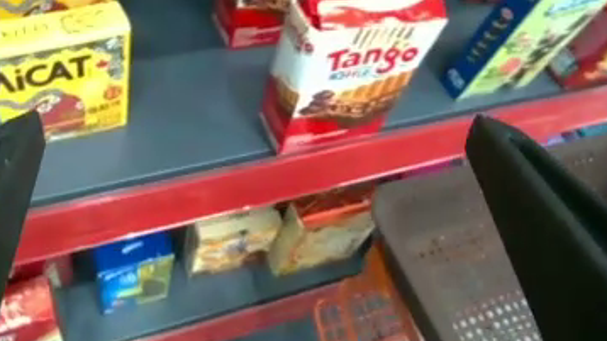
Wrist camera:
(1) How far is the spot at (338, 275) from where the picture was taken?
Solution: 912 mm or so.
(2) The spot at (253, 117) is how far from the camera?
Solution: 482 mm.
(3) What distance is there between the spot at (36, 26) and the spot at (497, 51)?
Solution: 374 mm or so.
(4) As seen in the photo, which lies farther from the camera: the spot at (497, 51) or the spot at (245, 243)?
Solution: The spot at (245, 243) is the more distant one.
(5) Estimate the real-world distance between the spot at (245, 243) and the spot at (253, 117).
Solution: I'd say 354 mm.
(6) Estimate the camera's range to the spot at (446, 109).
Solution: About 550 mm.
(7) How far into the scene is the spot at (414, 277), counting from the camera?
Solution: About 512 mm.
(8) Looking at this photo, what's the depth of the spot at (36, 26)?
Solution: Looks like 331 mm.
